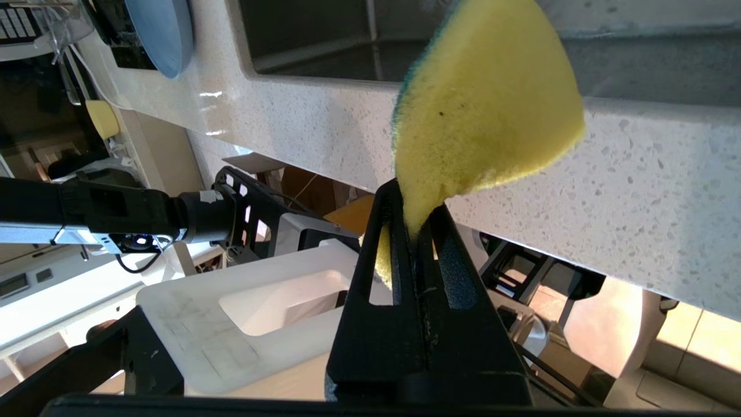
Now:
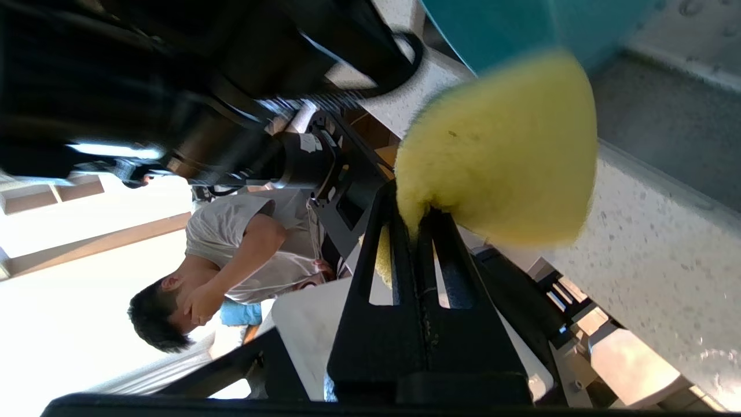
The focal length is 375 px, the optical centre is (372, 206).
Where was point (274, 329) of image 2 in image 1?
[138, 309]
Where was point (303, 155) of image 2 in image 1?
[204, 207]
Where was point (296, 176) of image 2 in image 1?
[201, 228]
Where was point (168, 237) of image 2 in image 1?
hidden
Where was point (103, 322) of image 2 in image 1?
out of view
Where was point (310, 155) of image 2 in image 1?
[212, 206]
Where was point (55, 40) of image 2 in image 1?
out of view
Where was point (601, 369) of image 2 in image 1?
[580, 348]
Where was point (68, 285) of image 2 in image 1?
out of view
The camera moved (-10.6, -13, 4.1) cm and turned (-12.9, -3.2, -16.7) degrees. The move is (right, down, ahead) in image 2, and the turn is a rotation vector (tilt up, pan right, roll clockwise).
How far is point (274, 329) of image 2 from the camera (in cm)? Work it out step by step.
Match in image 1: (138, 309)
Lens distortion: small
With the camera's turn undone = (138, 309) rotated by (12.9, 3.2, 16.7) degrees = (163, 157)
Shift in y = 157 - 329 = -172 px
Pixels from centre = 157 - 206 = -49 px
Depth = (focal length · move down - pixels from centre · move ahead) / shift = (375 · (-13) - (-49) · 4.1) / (-172) = (-4875 - (-200.9)) / (-172) = -4674.1 / (-172) = 27.2 cm
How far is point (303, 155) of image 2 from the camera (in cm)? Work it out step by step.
Match in image 1: (204, 207)
Lens distortion: small
With the camera's turn undone = (204, 207) rotated by (12.9, 3.2, 16.7) degrees = (242, 76)
Shift in y = 76 - 155 = -79 px
Pixels from centre = 76 - 206 = -130 px
Depth = (focal length · move down - pixels from centre · move ahead) / shift = (375 · (-13) - (-130) · 4.1) / (-79) = (-4875 - (-533)) / (-79) = -4342 / (-79) = 55.0 cm
